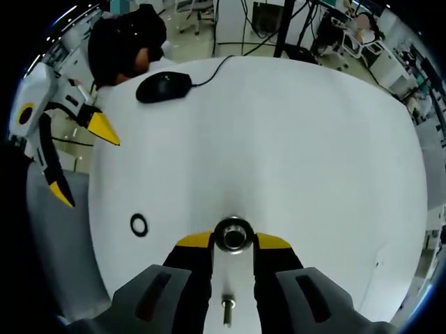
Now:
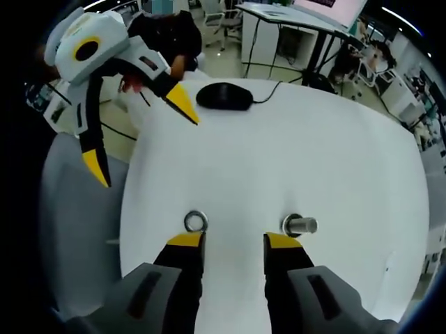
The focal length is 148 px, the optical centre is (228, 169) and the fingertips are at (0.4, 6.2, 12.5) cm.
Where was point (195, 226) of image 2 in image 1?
[139, 229]
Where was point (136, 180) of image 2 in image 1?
[97, 190]
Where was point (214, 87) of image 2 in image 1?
[151, 79]
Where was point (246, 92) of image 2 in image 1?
[185, 77]
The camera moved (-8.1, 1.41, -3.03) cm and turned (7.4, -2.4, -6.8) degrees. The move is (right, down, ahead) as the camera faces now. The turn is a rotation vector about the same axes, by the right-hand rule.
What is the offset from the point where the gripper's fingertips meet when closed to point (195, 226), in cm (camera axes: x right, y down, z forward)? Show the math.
Match in image 1: (139, 229)
Lens distortion: too large to triangulate
Depth by eye: about 19.9 cm
Right of the camera: about -4.8 cm
Down from the camera: about 8.3 cm
From the fingertips = (right, down, depth) - fingertips = (-4.8, 8.3, 19.9) - (0.4, 6.2, 12.5) = (-5.2, 2.1, 7.4) cm
Would closing now pinch that exact spot? no
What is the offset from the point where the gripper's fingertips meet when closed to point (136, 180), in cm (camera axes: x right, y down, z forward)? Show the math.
Match in image 1: (97, 190)
Lens distortion: too large to triangulate
Depth by eye: about 22.7 cm
Right of the camera: about -16.3 cm
Down from the camera: about 1.9 cm
From the fingertips = (right, down, depth) - fingertips = (-16.3, 1.9, 22.7) - (0.4, 6.2, 12.5) = (-16.7, -4.3, 10.2) cm
Would closing now pinch that exact spot? no
